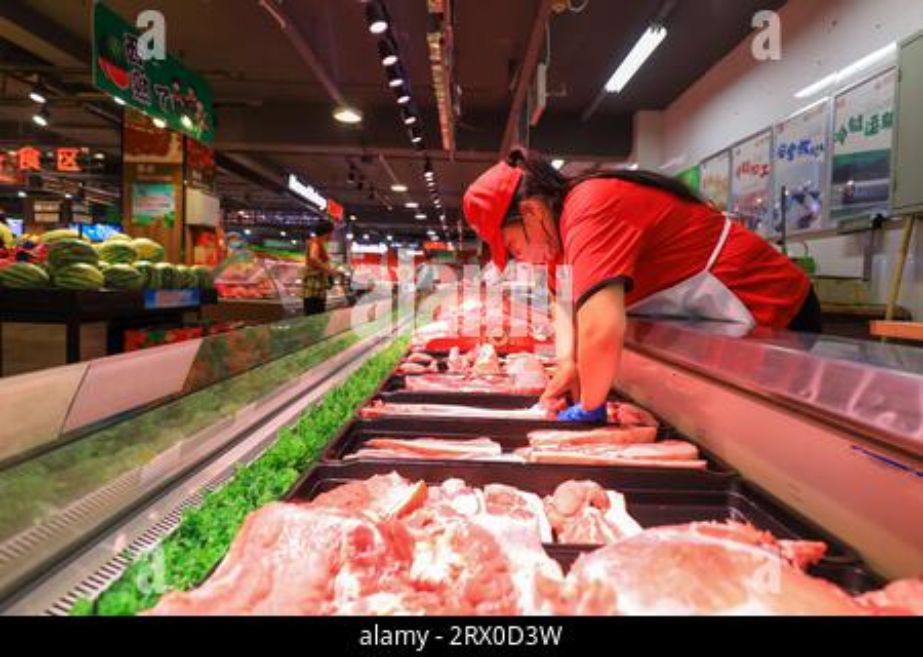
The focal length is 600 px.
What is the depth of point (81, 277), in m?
3.711
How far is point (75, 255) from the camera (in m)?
3.820
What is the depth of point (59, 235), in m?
4.262
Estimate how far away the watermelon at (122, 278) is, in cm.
405.9
